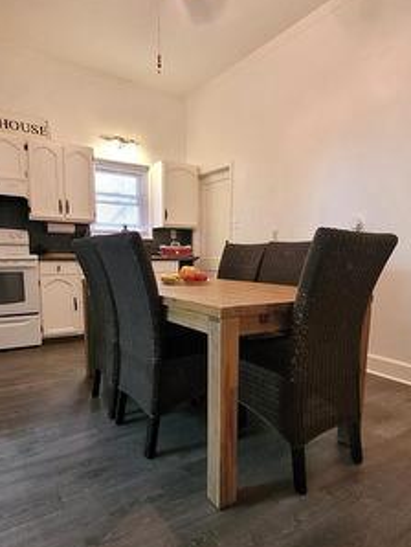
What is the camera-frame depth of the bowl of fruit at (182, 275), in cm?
220.9
